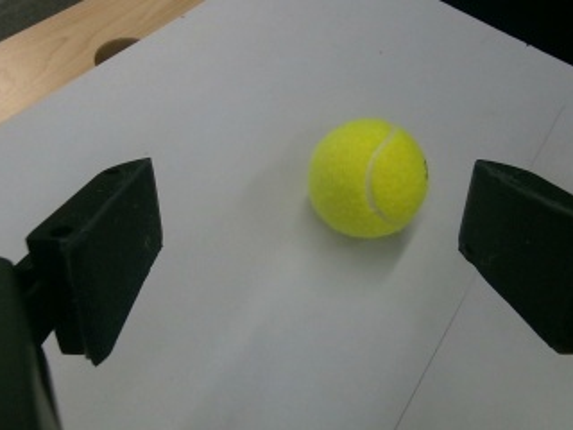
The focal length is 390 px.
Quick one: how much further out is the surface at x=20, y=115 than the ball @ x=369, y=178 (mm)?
69 mm
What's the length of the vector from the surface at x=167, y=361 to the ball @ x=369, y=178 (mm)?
135 mm
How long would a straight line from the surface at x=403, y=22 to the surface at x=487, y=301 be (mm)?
266 mm
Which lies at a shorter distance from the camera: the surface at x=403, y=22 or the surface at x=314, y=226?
the surface at x=314, y=226
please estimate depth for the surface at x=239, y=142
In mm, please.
268 mm
